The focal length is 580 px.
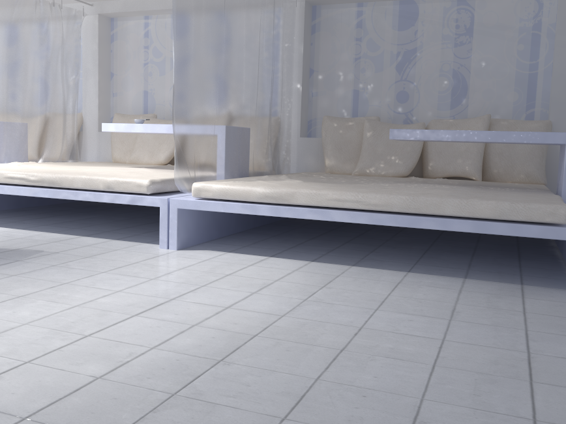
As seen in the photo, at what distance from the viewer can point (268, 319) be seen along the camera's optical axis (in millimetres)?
2077

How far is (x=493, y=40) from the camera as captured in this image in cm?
467

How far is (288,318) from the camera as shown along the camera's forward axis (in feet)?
6.90

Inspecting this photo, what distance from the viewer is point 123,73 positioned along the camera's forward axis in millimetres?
5974

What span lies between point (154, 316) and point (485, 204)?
5.26 feet

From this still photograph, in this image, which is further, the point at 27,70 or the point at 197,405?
the point at 27,70

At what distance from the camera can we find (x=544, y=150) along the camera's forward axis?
171 inches

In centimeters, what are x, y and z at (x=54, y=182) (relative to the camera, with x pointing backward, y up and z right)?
(-362, 18, -144)

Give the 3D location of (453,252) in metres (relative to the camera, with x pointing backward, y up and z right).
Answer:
(-3.60, -0.25, 1.06)

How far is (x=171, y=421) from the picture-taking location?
1.30m

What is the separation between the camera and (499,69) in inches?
184

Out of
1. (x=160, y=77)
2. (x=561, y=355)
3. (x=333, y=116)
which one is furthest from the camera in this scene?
(x=160, y=77)

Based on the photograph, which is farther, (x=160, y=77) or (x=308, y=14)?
(x=160, y=77)

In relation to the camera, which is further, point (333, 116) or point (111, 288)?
point (333, 116)

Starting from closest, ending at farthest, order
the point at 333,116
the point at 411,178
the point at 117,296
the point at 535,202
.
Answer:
the point at 117,296
the point at 535,202
the point at 411,178
the point at 333,116

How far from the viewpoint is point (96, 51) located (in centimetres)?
583

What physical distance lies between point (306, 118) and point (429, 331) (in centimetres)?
350

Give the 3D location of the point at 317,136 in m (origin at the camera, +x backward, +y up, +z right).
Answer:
(-5.28, 0.69, 0.32)

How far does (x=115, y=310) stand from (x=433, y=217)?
1.54 meters

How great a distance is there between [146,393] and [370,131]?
364 centimetres

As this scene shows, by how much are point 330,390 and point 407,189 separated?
1913mm

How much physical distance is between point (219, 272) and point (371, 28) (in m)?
3.10

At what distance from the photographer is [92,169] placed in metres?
4.15
